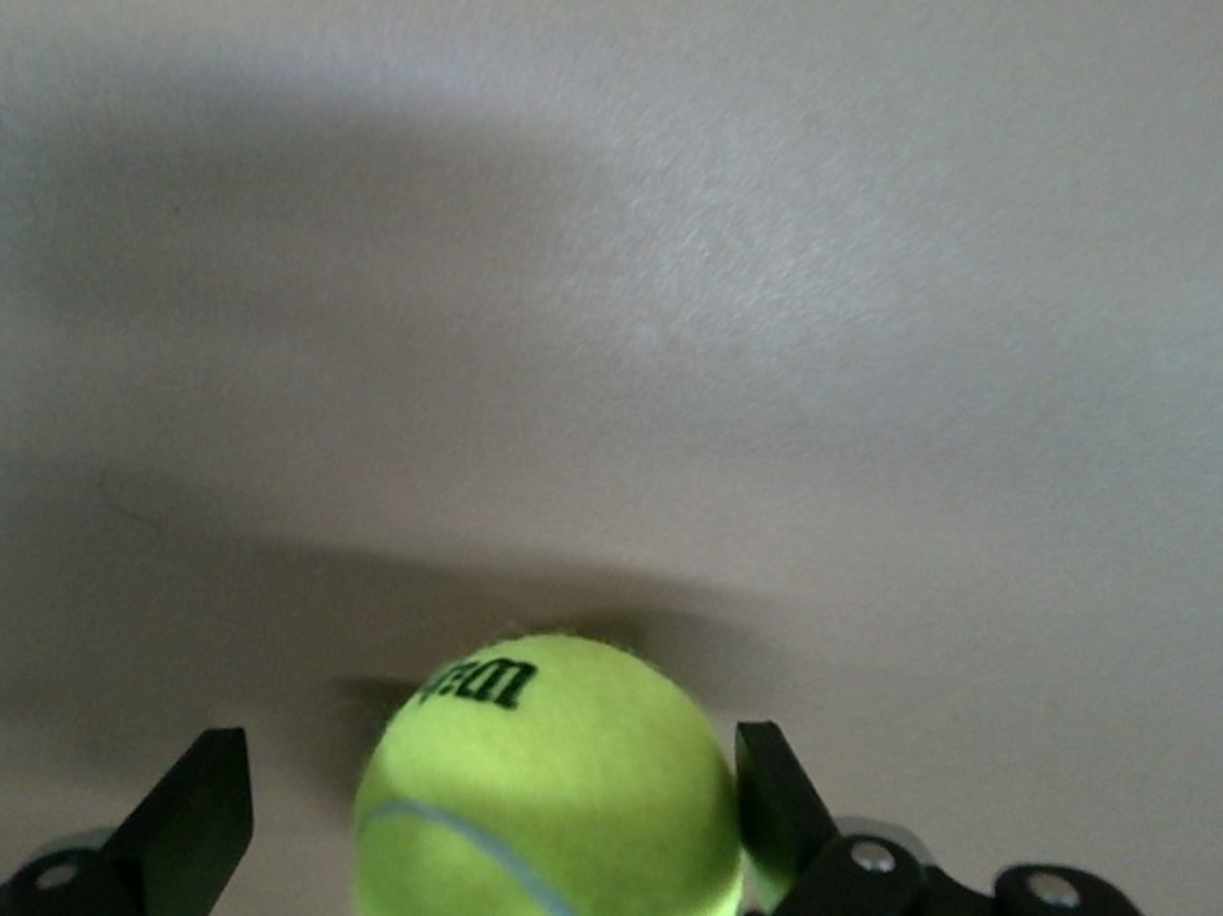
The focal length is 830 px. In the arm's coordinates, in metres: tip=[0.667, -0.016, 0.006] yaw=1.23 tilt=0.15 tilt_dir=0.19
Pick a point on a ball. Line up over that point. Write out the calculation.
Ball: pixel (548, 797)
Spot straight below the gripper: (493, 742)
Gap right in the picture ≈ 0.009 m
Gap up in the picture ≈ 0.015 m, ignoring height (the point only appears below the landing spot because of the viewpoint)
Picture right, in the arm's axes = (cos(yaw), sin(yaw)) = (cos(1.23), sin(1.23)) = (0.334, 0.942)
Picture up, in the arm's axes = (-sin(yaw), cos(yaw)) = (-0.942, 0.334)
Move = gap right · picture right + gap up · picture up = 0.009 · (0.334, 0.942) + 0.015 · (-0.942, 0.334) = (-0.011, 0.013) m
Target = tip + move = (0.667, -0.016) + (-0.011, 0.013) = (0.656, -0.003) m
Length of the move = √((-0.011)² + 0.013²) = 0.017 m
Lined up already (within 0.02 m)? 0.017 < 0.02, so yes
